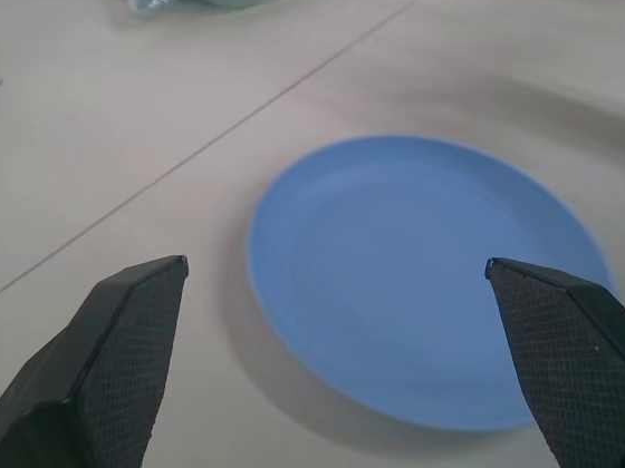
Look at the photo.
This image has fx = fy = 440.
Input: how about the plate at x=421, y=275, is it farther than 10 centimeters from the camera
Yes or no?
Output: yes
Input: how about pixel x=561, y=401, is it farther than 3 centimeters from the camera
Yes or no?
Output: yes
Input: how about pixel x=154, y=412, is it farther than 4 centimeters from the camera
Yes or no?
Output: yes
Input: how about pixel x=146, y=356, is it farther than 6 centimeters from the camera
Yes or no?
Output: yes
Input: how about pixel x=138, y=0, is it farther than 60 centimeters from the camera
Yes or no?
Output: no
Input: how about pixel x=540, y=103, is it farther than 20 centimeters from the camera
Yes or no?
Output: yes
